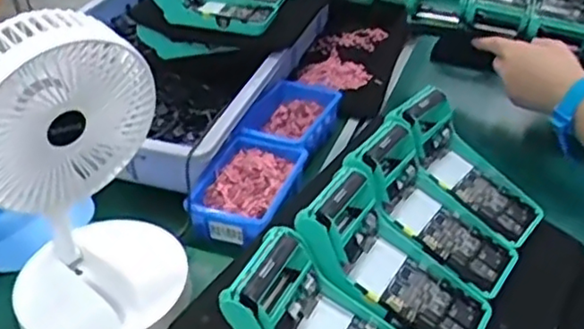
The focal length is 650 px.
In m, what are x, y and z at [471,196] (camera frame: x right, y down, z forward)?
(0.175, 0.031, 0.636)

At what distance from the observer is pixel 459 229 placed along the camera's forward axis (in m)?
0.604

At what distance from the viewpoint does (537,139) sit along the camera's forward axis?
0.862 meters

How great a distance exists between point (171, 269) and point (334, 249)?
195mm

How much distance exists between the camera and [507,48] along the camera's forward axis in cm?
73.0

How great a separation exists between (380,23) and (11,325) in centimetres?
73.3

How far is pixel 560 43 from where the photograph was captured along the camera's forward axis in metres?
0.761

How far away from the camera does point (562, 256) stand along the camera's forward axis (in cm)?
63.4

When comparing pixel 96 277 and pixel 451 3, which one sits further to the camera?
pixel 451 3

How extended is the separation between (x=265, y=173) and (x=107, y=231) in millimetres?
187

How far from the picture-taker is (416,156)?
1.999ft

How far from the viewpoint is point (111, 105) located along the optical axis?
554 mm

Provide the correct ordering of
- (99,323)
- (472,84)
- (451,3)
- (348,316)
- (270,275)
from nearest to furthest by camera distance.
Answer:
(270,275)
(348,316)
(99,323)
(451,3)
(472,84)

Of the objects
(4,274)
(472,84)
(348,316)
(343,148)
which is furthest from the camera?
(472,84)

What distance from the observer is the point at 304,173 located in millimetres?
788

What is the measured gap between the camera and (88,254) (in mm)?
652

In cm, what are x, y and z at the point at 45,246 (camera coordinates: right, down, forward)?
(-24.0, 8.0, 63.4)

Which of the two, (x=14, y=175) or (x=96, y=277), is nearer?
(x=14, y=175)

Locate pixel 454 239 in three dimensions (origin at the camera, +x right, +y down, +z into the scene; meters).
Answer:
(0.149, 0.068, 0.598)

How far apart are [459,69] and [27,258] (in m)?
0.659

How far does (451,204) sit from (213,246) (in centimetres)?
26.4

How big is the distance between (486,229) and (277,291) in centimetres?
21.8

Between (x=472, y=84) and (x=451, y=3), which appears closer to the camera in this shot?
(x=451, y=3)
